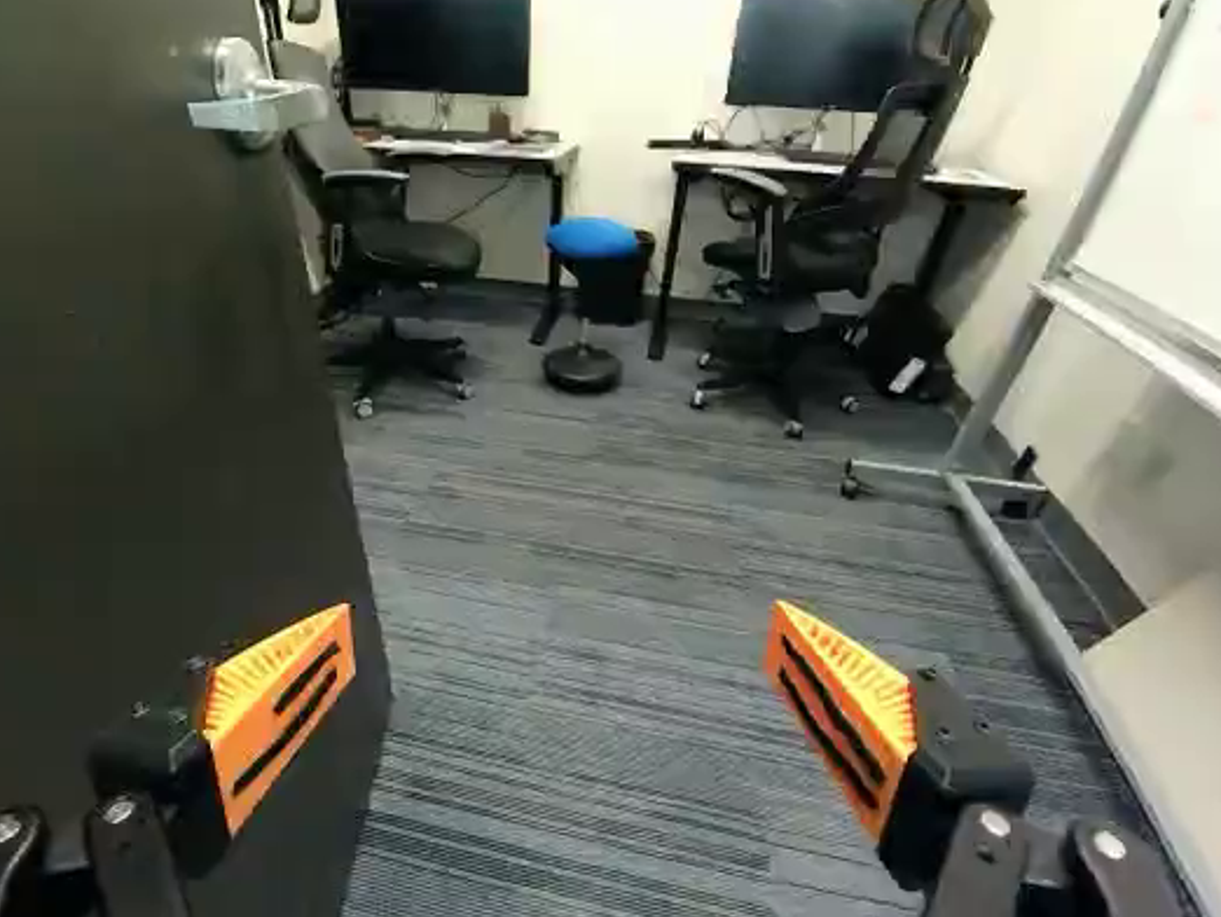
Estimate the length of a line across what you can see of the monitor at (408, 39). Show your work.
Physical span ~ 78.8 cm
Edges: (341, 38), (528, 42)
Span in pixels = sqrt((528 - 341)**2 + (42 - 38)**2) = 187 px
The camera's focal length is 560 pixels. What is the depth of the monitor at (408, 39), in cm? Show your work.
Depth = focal length * physical span / span in pixels = 560 * 78.8 / 187 = 236.0 cm
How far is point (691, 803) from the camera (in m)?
0.980
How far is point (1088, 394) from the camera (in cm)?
151.8
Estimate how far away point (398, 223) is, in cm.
203.3
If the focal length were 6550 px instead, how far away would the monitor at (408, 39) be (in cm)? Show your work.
Depth = focal length * physical span / span in pixels = 6550 * 78.8 / 187 = 2760.1 cm
